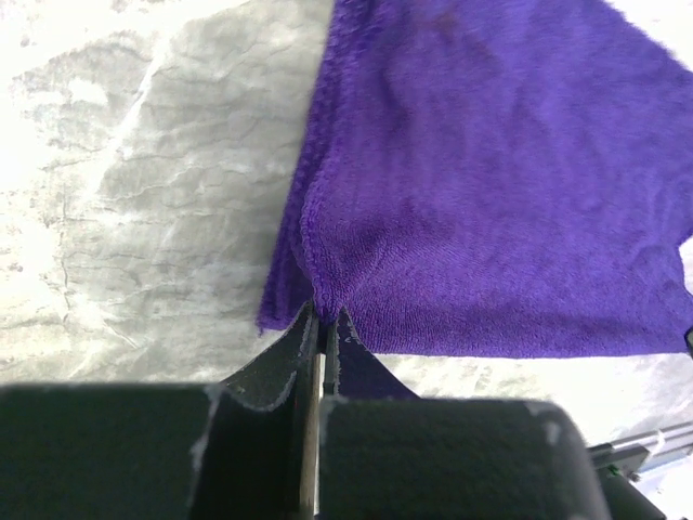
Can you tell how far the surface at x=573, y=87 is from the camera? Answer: Maybe 7.6 inches.
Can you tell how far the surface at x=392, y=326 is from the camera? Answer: Maybe 7.9 inches.
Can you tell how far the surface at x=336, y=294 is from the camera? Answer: Maybe 6.3 inches.
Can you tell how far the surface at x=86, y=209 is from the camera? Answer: Maybe 5.1 inches.
